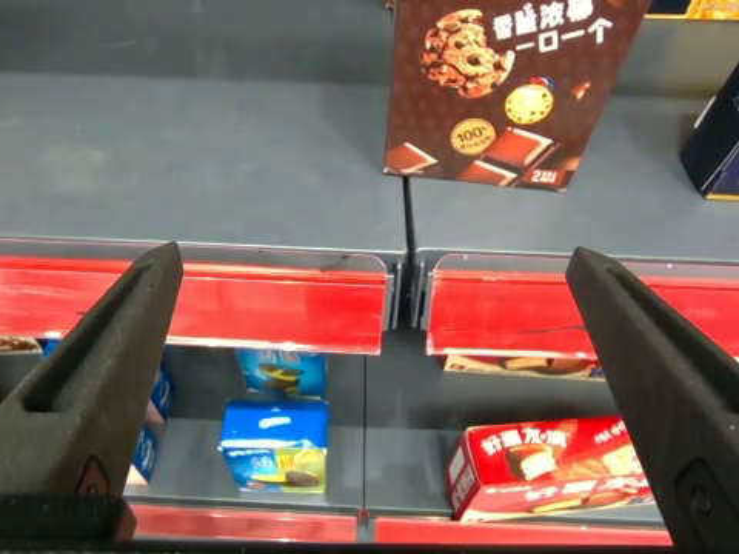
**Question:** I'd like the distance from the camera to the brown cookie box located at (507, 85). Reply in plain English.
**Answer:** The distance from the camera to the brown cookie box located at (507, 85) is 20.8 centimetres.

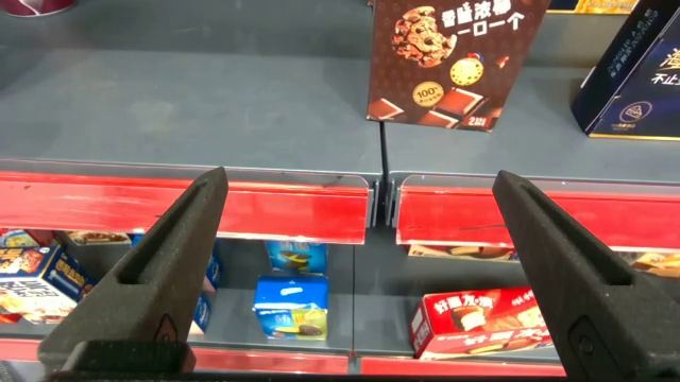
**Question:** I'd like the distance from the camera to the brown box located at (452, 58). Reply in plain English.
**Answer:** The distance from the camera to the brown box located at (452, 58) is 20.5 centimetres.

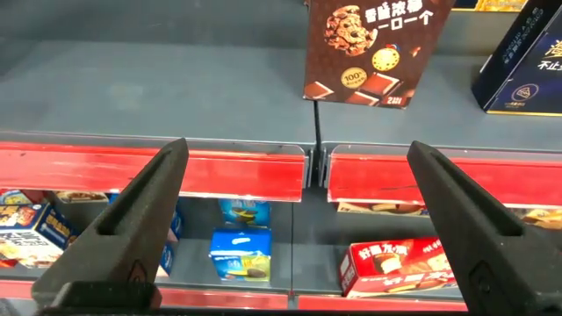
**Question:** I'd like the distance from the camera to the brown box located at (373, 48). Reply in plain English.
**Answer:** The distance from the camera to the brown box located at (373, 48) is 20.5 centimetres.

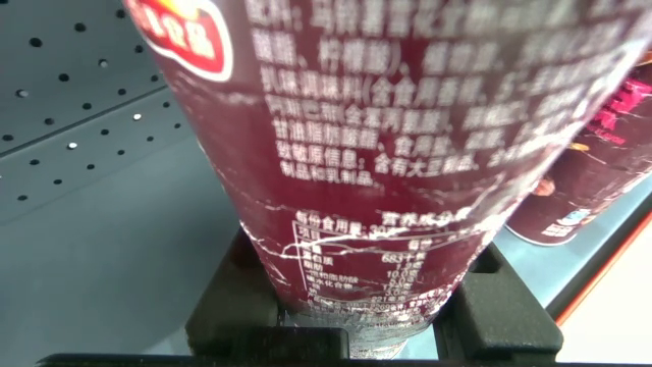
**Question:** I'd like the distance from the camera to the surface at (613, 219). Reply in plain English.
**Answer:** The distance from the camera to the surface at (613, 219) is 27.4 centimetres.

